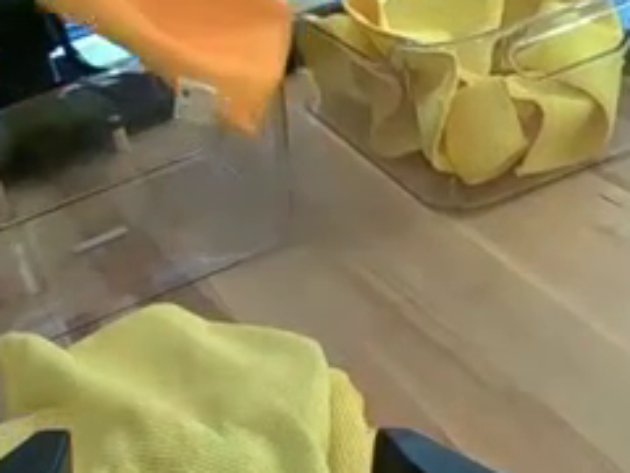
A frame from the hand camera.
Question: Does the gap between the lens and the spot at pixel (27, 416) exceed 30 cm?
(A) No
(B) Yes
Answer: (B)

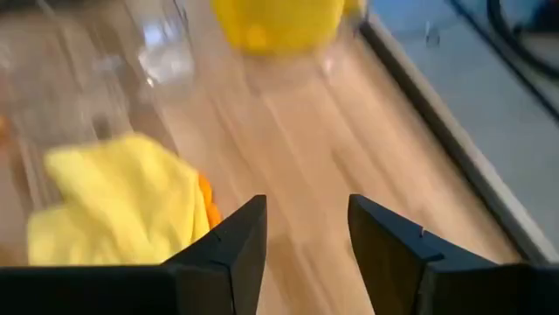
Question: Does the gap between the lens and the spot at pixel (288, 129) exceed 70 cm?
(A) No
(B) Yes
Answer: (A)

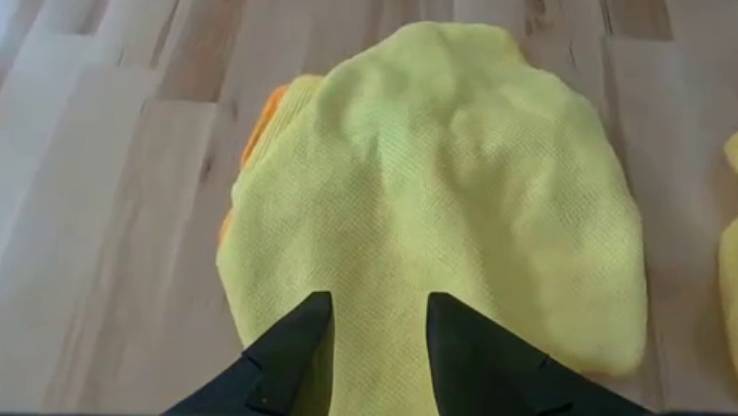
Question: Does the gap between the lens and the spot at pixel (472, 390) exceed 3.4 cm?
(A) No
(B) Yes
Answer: (B)

